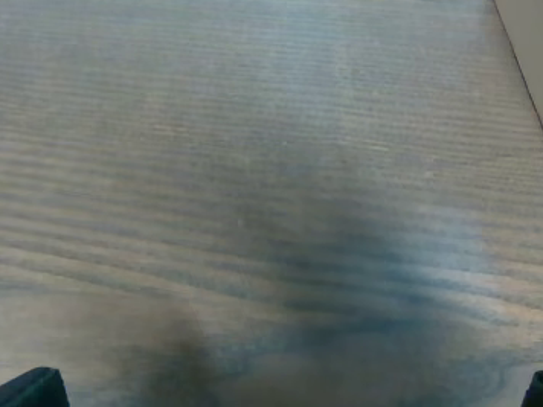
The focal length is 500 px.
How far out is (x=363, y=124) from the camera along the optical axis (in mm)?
228

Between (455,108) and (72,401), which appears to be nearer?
(72,401)

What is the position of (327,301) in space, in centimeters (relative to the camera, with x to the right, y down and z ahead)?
(2.1, 3.7, 18.6)

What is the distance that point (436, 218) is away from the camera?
0.202 meters

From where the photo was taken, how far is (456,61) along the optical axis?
0.246m

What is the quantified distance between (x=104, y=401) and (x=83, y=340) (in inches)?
0.95

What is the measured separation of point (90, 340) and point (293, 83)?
5.74 inches

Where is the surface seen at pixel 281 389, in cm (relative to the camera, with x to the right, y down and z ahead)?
(0.3, 6.5, 17.0)

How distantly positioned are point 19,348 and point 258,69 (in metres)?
0.161

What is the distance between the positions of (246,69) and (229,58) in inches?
0.45

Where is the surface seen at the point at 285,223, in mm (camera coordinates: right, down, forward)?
(6, 8, 203)

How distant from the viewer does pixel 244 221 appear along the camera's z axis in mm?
204

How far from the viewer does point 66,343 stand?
18.1 centimetres

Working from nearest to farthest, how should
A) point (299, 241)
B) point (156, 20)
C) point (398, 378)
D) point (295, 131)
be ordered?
point (398, 378)
point (299, 241)
point (295, 131)
point (156, 20)

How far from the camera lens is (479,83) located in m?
0.239

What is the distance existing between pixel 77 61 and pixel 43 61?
1.7 cm

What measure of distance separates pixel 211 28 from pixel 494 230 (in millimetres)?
172

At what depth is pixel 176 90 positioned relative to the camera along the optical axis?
24.2 centimetres

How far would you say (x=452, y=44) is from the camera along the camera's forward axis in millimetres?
252

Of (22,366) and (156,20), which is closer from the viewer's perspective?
(22,366)

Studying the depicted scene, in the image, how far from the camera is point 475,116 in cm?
22.8

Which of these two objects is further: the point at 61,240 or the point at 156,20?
the point at 156,20

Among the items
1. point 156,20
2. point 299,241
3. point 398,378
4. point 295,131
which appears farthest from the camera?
point 156,20
